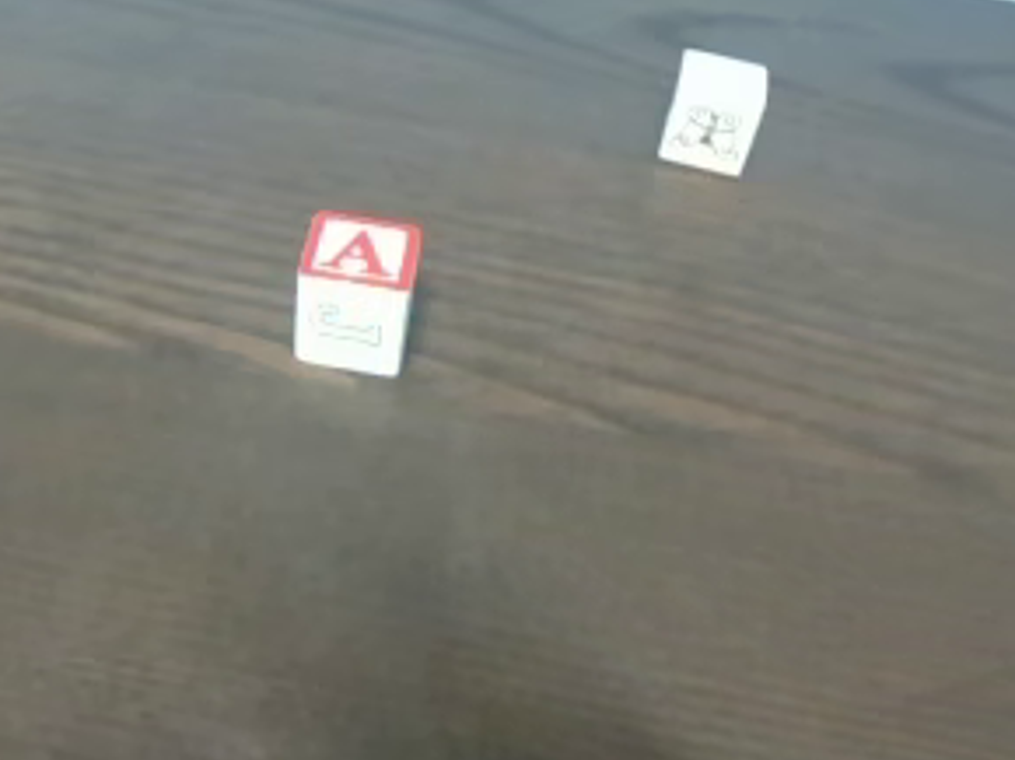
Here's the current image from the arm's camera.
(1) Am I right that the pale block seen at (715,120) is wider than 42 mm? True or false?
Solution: false
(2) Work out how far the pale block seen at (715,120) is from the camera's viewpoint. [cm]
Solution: 39.6 cm
